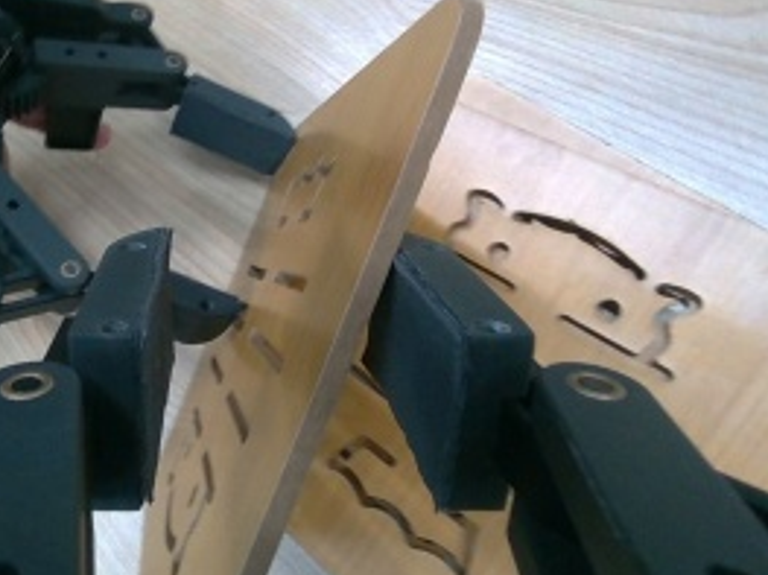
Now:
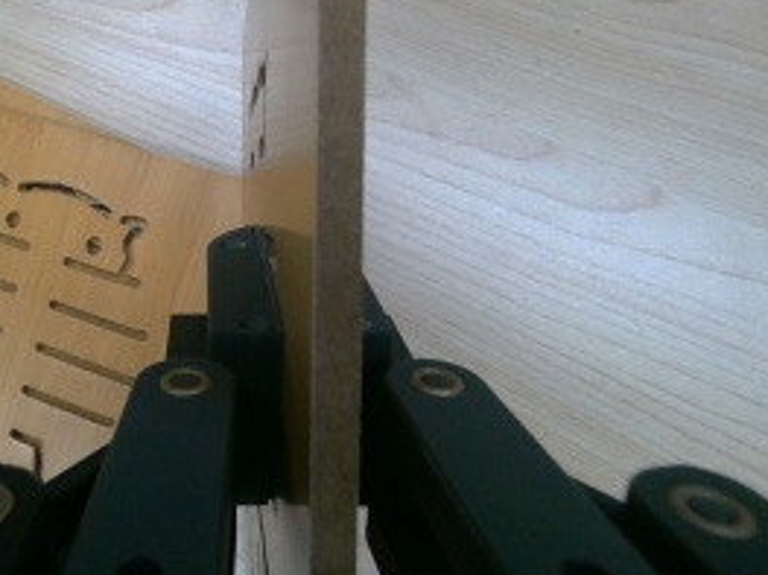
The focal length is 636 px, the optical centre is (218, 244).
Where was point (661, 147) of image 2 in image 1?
out of view
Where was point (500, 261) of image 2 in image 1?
out of view
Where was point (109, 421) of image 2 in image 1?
hidden
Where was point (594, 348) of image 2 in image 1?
out of view
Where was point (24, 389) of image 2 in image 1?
hidden
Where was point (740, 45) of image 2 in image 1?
out of view
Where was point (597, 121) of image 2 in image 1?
out of view
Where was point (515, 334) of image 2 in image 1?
out of view
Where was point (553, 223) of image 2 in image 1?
out of view
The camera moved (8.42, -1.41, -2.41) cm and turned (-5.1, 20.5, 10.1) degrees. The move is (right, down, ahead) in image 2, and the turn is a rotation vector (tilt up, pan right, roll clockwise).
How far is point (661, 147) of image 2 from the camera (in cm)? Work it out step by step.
Same point in image 1: out of view, so can't triangulate
Estimated depth ≈ 18.6 cm
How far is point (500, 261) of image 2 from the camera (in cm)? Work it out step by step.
Same point in image 1: out of view, so can't triangulate
Estimated depth ≈ 19.3 cm
